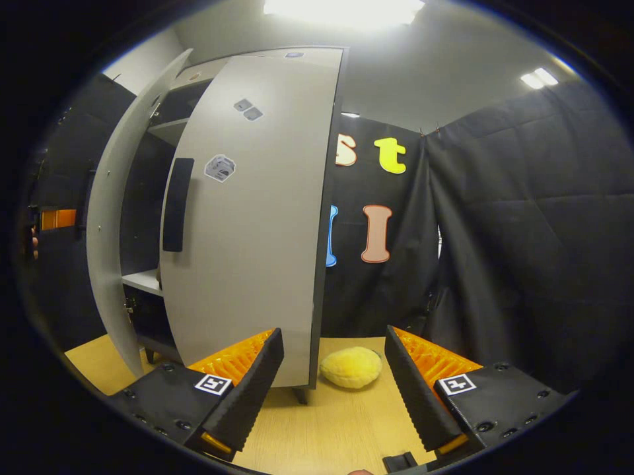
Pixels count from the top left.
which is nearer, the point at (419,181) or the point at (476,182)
the point at (476,182)
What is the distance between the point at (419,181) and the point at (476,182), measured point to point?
39.8 cm
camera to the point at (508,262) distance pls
51.8 cm
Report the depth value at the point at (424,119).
110.6 cm
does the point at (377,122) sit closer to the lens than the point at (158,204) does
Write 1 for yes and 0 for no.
0
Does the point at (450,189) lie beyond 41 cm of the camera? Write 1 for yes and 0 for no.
1
